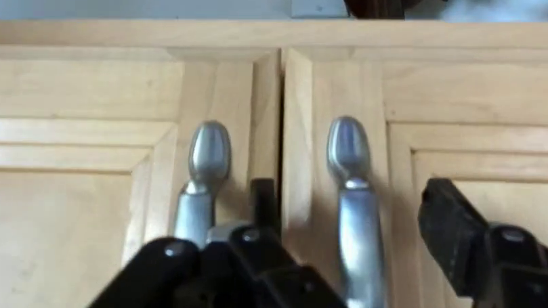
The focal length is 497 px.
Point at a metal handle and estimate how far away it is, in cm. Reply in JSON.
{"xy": [360, 242], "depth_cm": 15.3}
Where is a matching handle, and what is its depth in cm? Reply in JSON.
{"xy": [209, 157], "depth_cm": 18.1}
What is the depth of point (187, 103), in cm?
19.3
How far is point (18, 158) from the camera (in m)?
0.195
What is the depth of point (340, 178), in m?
0.172
